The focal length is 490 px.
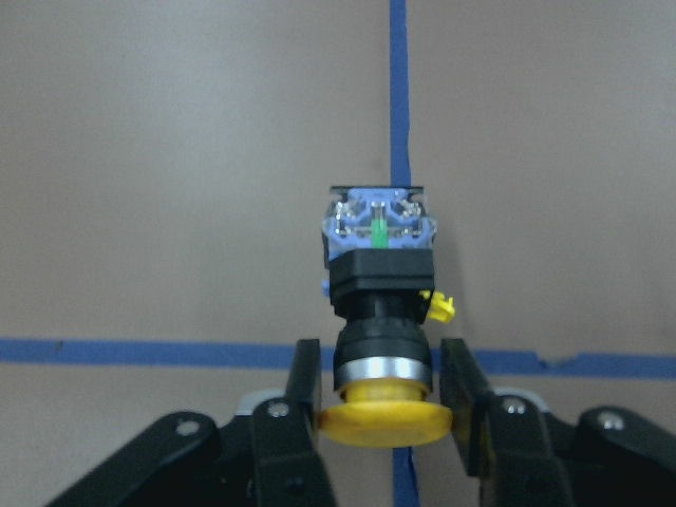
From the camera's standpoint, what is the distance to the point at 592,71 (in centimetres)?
23.6

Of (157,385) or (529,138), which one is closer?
(157,385)

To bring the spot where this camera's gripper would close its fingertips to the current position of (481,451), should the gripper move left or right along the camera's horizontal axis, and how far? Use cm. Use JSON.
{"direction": "right", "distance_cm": 1.9}

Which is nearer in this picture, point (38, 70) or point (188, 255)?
point (188, 255)

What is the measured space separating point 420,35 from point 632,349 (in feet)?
0.563

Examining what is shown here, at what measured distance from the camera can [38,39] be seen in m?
0.243

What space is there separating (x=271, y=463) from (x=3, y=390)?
0.462 ft

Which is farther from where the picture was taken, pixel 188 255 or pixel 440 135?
pixel 440 135

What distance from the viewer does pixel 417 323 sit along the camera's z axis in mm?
152

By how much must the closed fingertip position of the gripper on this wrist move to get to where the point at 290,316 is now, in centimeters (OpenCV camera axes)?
(-3.3, -1.4, 2.8)

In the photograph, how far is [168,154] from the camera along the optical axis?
21.7 cm

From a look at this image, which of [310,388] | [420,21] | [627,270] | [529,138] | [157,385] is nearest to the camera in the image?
[310,388]

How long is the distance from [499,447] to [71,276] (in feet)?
0.562

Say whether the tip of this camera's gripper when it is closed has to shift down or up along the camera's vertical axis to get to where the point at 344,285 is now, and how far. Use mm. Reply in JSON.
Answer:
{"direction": "up", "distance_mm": 28}

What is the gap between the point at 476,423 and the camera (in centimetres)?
11.6

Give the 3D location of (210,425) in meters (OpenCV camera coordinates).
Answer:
(-0.030, 0.038, 0.109)

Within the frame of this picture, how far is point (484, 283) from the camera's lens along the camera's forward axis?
7.62 inches

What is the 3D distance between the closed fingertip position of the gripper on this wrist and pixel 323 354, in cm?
2.9

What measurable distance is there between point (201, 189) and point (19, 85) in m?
0.109

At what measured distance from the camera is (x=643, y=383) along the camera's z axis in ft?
0.587

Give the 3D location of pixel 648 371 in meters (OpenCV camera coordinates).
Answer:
(0.111, 0.044, 0.181)

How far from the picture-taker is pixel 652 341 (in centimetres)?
18.6

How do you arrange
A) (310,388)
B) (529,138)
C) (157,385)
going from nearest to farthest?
(310,388) < (157,385) < (529,138)

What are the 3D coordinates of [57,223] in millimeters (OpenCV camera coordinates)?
(-119, -12, 203)

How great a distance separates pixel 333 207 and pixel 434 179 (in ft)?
0.223

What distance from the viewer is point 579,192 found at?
0.210m

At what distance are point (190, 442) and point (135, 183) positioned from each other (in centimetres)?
14.1
